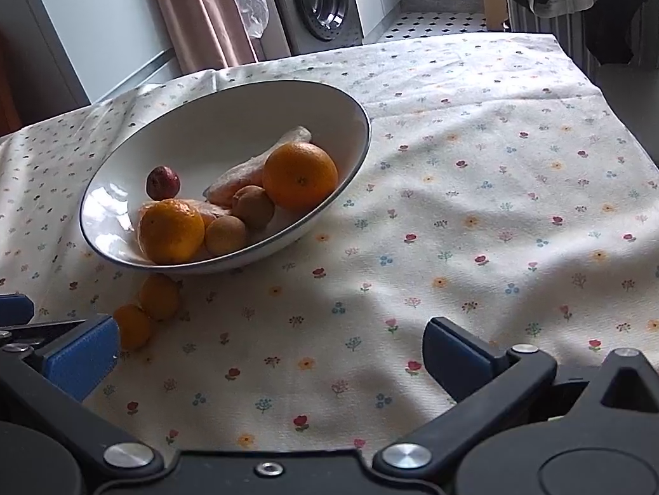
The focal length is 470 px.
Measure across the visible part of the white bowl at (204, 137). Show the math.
True size: about 19.8 cm
Edges: (84, 234), (369, 125)
Apparent size = sqrt((369 - 84)^2 + (234 - 125)^2) = 305 px
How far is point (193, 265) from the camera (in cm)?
24.0
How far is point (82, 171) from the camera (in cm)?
45.1
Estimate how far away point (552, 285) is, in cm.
20.2
